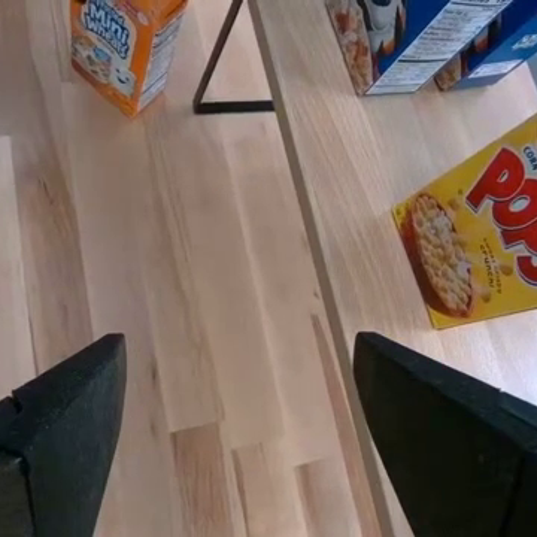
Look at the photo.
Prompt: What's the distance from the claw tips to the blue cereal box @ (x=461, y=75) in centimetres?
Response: 27.3

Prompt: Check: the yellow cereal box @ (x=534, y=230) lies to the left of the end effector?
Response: nope

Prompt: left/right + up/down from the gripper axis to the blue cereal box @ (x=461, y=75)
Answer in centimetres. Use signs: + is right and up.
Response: 14.9, 6.4

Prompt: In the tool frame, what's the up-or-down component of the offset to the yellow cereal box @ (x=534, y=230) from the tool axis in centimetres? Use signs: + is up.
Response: 0.2

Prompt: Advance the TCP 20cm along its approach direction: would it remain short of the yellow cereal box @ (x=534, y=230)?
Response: nope

